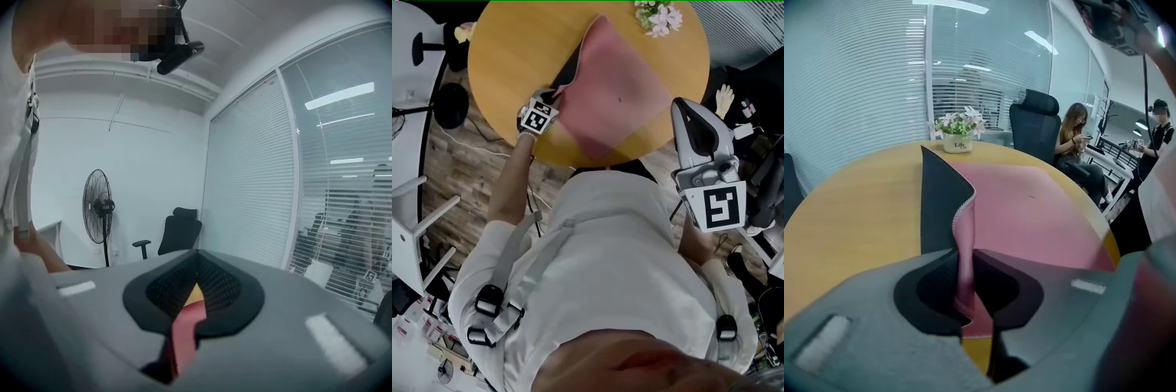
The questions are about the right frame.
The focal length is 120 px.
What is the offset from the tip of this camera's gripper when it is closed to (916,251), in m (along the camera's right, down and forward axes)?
(-0.082, 0.031, 0.035)

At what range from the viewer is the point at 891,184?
261mm

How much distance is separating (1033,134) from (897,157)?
1024 millimetres

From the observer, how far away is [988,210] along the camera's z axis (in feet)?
0.739

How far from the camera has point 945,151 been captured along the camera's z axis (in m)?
0.476

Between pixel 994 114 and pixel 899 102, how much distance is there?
65.7 cm

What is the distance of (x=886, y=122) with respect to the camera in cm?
45.6

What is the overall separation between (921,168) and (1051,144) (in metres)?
1.144

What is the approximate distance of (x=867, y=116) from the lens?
1.219 ft

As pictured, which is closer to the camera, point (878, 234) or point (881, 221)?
point (878, 234)

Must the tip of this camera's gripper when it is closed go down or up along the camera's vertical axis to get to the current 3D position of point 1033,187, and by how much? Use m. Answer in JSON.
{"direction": "up", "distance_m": 0.076}

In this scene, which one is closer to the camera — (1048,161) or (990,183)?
(990,183)

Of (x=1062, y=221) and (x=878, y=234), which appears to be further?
(x=1062, y=221)

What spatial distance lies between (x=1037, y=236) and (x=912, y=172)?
36.8 cm

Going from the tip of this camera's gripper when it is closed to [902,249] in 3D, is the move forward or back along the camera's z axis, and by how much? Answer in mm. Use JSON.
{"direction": "forward", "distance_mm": 31}

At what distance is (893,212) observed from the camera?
19.1 cm

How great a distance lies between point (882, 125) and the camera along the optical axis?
453 mm

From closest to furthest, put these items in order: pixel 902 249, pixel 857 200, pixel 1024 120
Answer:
pixel 902 249 < pixel 857 200 < pixel 1024 120

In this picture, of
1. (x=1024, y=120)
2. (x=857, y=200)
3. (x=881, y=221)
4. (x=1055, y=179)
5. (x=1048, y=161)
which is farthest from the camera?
(x=1048, y=161)

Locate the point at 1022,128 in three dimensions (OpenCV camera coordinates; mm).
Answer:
(358, -539, 854)

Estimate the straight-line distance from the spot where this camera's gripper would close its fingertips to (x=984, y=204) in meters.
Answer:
0.135

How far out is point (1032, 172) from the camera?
38.4cm

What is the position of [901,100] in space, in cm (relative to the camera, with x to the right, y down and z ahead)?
(-41.0, -53.2, 43.2)

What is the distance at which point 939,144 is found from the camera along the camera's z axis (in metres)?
0.569

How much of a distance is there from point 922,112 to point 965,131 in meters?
0.416

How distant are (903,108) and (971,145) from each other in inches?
18.48

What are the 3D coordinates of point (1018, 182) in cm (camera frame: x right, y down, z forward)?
(10.6, -3.7, 32.0)
